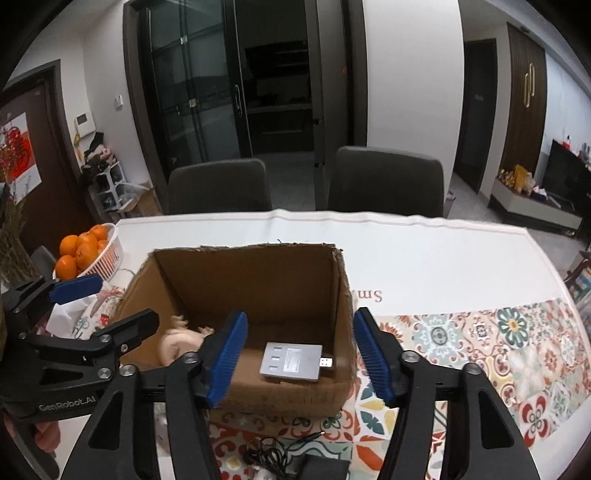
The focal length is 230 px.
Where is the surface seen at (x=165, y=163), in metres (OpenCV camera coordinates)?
(-1.035, -0.711, 1.448)

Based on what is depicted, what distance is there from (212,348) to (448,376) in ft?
0.315

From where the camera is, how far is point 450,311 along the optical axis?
31.4 centimetres

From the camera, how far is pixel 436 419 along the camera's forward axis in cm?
19.3

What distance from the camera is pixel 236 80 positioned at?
1.030m

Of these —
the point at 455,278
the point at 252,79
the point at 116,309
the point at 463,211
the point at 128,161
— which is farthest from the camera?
the point at 252,79

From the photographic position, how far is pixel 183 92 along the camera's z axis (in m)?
1.086

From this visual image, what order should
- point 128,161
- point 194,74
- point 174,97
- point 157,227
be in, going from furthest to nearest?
point 128,161 → point 174,97 → point 194,74 → point 157,227

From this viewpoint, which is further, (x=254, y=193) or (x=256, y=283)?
(x=254, y=193)

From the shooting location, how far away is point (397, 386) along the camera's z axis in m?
0.066

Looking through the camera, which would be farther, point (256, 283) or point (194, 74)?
point (194, 74)

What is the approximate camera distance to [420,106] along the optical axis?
3.044 feet

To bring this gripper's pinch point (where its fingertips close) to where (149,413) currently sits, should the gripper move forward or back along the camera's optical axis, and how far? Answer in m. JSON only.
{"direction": "back", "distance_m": 0.072}

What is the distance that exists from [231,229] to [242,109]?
1.050 metres

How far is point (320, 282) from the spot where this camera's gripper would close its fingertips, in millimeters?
135

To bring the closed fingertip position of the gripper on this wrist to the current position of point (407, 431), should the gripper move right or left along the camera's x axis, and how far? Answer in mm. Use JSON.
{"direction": "right", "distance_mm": 29}

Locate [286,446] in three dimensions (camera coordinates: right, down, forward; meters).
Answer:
(-0.014, 0.225, 0.197)

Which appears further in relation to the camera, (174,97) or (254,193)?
(174,97)

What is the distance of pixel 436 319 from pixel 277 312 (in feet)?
0.827

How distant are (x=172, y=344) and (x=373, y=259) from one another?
0.368m

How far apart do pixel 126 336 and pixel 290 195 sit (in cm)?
214.4

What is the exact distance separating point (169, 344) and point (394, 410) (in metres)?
0.290

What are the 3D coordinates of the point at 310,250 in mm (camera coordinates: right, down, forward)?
(12, -4, 233)

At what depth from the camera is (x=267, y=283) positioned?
0.268m

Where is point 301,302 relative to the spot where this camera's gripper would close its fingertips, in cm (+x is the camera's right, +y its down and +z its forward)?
(0.2, 2.5, 15.8)

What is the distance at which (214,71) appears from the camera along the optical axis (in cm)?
99.2

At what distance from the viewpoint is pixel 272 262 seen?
0.808 feet
